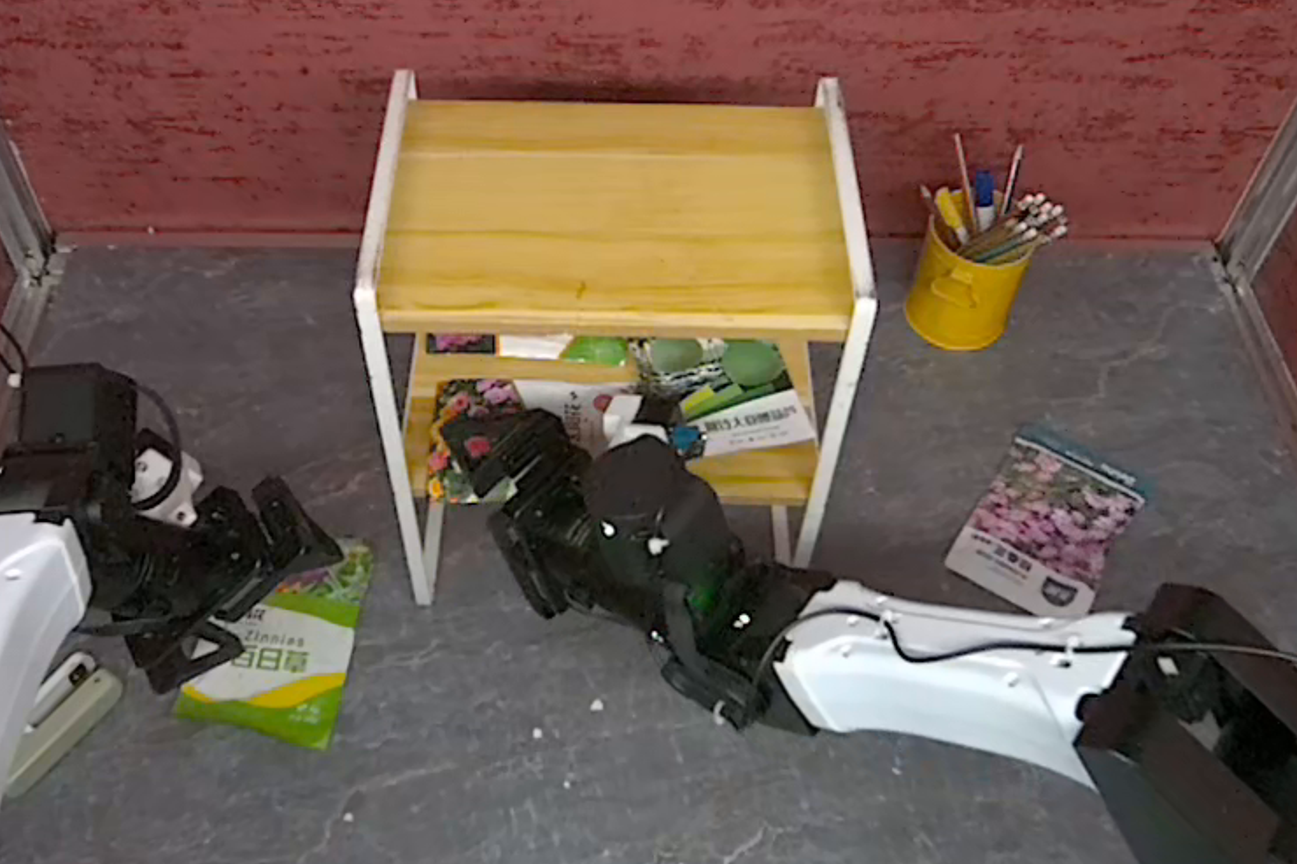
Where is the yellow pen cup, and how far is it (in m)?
(968, 286), 1.088 m
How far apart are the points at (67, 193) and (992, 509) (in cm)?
90.5
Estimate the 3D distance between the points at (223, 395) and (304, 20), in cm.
33.3
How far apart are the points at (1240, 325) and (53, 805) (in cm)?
111.2
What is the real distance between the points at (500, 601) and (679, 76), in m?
0.48
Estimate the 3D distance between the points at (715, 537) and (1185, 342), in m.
0.71
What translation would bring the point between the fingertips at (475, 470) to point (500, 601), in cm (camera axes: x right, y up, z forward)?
0.8, -11.3, 13.0
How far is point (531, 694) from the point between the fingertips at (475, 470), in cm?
19.6
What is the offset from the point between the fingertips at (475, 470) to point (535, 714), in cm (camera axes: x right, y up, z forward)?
3.8, -18.5, 7.3
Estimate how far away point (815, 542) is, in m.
0.90
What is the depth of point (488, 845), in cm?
87.3
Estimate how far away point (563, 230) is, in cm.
77.6
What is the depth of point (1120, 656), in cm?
51.7
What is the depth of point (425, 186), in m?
0.81
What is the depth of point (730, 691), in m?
0.66
